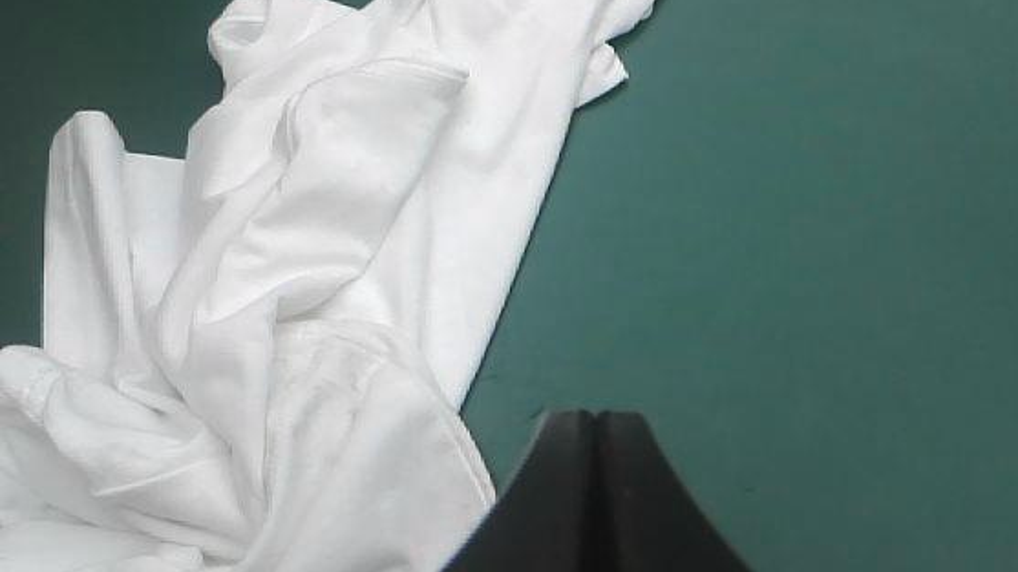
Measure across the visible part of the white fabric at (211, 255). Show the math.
True span ~ 19.8 cm
Opposite edges: (49, 201), (483, 347)
Span in pixels = sqrt((483 - 49)**2 + (347 - 201)**2) = 458 px
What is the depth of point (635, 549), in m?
0.08
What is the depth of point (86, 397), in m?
0.34
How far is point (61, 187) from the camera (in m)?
0.39
